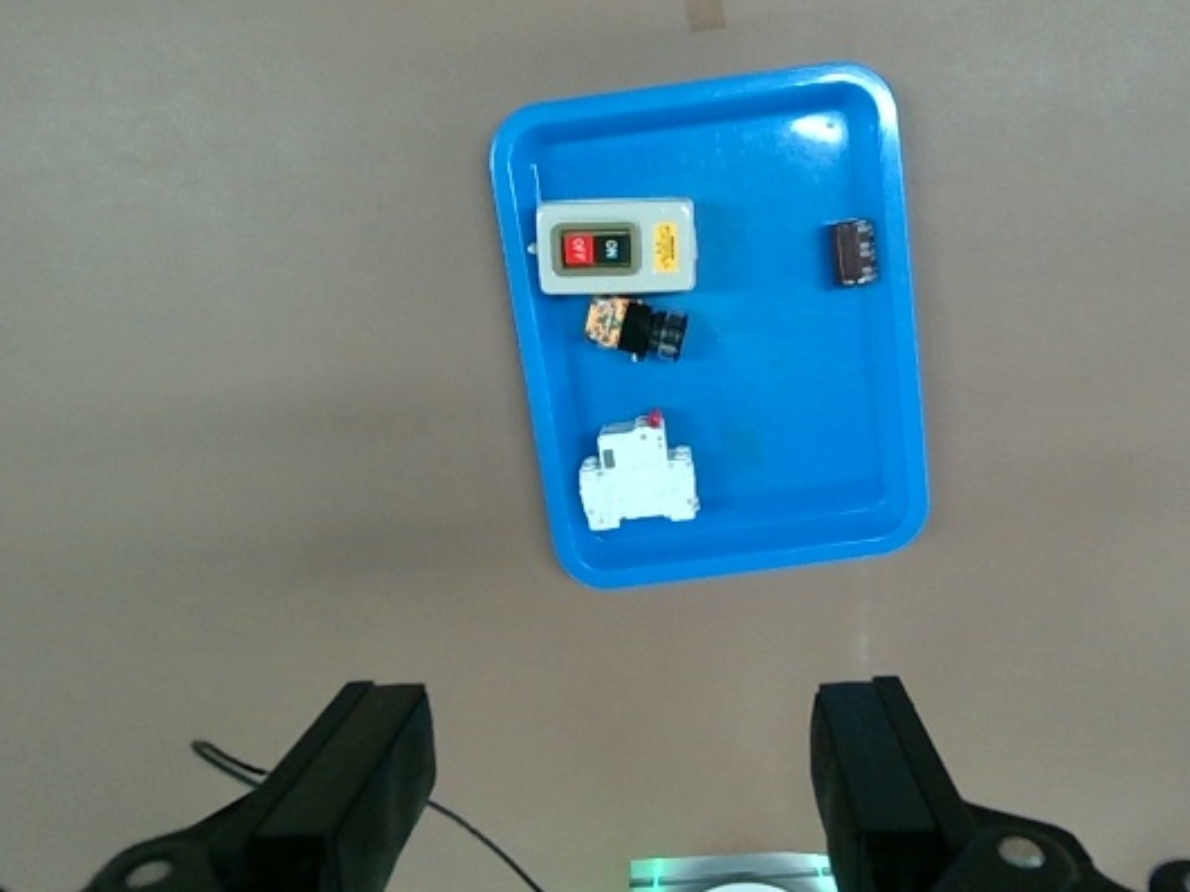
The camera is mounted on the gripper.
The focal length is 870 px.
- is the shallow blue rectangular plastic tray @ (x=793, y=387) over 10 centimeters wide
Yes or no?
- Yes.
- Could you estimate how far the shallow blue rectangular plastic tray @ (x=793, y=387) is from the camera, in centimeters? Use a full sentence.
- The shallow blue rectangular plastic tray @ (x=793, y=387) lies at roughly 61.9 centimeters from the camera.
